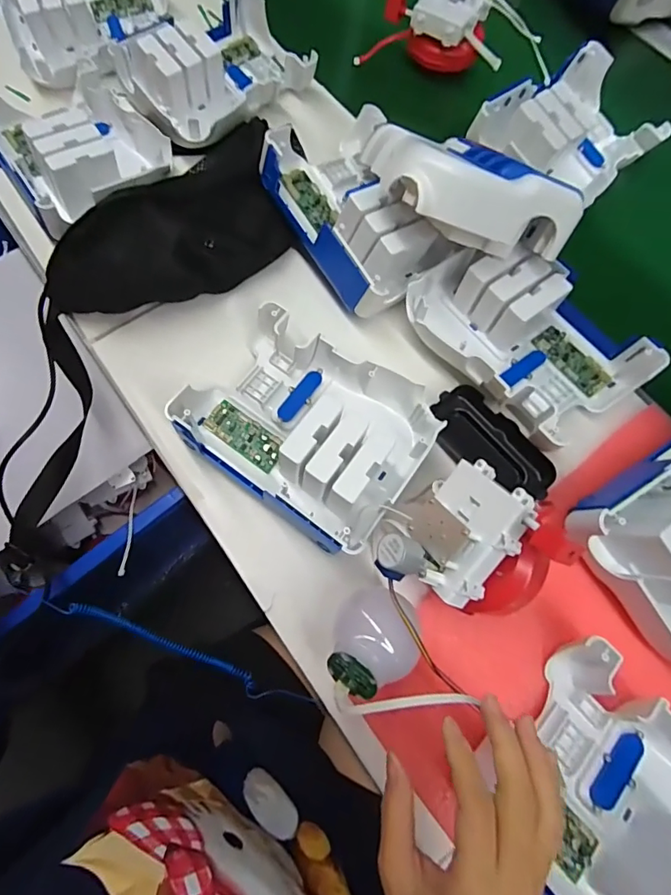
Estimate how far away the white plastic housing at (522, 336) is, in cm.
41.1
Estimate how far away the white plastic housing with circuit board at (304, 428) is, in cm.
38.1
